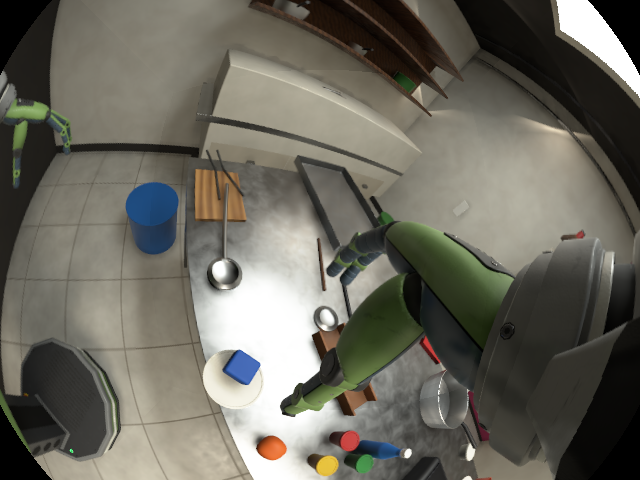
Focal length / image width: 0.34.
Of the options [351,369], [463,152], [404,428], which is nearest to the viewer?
[351,369]

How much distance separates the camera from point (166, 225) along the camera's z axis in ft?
3.56

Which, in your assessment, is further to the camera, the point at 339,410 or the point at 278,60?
the point at 278,60

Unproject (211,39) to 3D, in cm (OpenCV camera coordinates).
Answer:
(-85.5, -158.0, 102.8)

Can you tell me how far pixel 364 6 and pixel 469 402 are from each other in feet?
14.90

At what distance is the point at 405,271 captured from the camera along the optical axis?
87 mm

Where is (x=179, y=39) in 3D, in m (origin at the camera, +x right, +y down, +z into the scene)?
(-1.086, -1.550, 0.896)

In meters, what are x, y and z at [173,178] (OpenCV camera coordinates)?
(-1.339, -0.562, 1.615)

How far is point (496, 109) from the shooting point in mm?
1637

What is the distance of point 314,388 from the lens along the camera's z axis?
0.10 m

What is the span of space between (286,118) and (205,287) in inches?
47.23

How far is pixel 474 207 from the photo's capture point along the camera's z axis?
205.7 centimetres

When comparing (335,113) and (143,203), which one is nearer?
(143,203)

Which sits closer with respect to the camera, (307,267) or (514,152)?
(307,267)

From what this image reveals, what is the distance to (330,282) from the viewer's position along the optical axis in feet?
2.55

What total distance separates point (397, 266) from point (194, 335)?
139.5 cm

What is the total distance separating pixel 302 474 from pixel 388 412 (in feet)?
1.20

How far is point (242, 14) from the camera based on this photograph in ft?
3.07

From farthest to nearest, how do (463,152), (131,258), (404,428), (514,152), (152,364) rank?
(463,152) > (514,152) > (131,258) > (152,364) > (404,428)

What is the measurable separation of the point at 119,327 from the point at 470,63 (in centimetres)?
442.3

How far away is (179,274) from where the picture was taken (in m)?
1.24

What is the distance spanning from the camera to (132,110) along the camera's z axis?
116.8 cm

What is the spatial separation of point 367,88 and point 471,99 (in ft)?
4.60
